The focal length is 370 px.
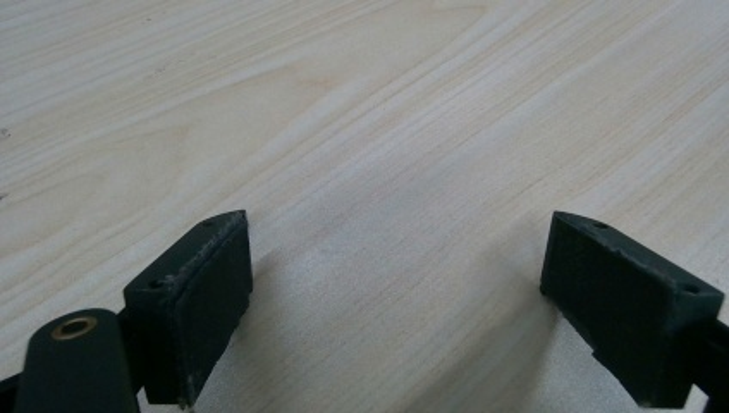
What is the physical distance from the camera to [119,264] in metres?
0.111

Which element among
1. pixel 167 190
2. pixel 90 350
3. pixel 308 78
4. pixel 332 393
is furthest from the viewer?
pixel 308 78

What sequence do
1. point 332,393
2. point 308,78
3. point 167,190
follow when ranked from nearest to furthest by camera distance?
point 332,393
point 167,190
point 308,78

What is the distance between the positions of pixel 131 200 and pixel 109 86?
0.055 meters

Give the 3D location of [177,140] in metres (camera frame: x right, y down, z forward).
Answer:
(-0.066, -0.023, 0.131)

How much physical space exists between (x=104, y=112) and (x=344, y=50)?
94 millimetres

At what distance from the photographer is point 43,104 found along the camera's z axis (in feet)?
0.455

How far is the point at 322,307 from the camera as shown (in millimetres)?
105

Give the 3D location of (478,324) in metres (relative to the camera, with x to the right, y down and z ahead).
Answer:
(0.032, 0.032, 0.103)

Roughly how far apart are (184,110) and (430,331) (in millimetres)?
115

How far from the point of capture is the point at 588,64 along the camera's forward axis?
0.147 metres

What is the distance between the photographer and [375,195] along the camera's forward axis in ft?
0.397

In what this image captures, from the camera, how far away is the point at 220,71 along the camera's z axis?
0.479 feet

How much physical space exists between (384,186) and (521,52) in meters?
0.085

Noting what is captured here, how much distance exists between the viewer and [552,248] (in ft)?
0.279

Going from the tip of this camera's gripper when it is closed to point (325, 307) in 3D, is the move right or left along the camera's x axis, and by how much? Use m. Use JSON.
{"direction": "left", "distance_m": 0.021}

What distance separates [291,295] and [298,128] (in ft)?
0.196

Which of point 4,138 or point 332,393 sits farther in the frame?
point 4,138

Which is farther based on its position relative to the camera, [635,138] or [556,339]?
[635,138]

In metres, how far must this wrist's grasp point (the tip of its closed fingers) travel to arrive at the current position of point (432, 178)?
0.024

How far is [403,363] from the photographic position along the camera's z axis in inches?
3.88

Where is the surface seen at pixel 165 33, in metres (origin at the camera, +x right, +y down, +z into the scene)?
(-0.084, -0.073, 0.156)

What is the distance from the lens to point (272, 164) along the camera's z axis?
126 millimetres

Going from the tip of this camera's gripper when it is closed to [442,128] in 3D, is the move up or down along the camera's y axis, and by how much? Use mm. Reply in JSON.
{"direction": "up", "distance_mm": 35}

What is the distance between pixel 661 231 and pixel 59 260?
7.25 inches

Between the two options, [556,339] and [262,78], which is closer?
[556,339]

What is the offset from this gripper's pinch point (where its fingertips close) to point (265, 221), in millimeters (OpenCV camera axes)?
(-41, -3, 4)
